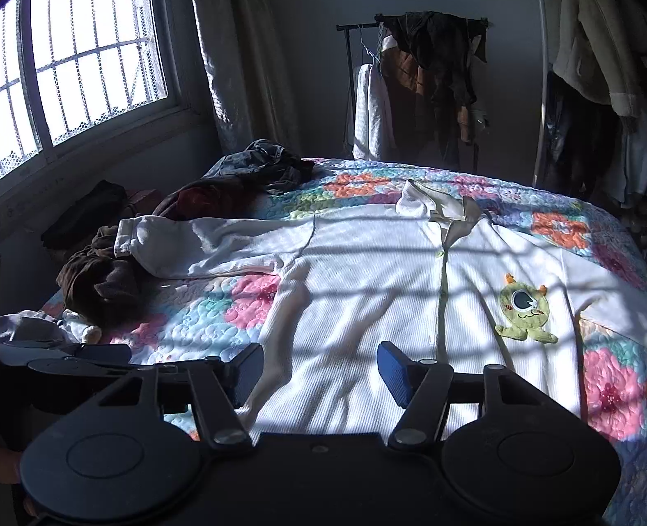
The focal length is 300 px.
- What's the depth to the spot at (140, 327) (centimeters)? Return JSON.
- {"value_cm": 47.8}
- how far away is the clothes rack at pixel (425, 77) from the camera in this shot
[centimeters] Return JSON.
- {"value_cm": 95.3}
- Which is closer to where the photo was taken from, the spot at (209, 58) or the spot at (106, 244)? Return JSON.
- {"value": "spot at (106, 244)"}
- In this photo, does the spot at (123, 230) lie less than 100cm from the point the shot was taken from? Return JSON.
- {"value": true}
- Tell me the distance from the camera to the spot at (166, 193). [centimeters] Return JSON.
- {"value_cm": 124.5}
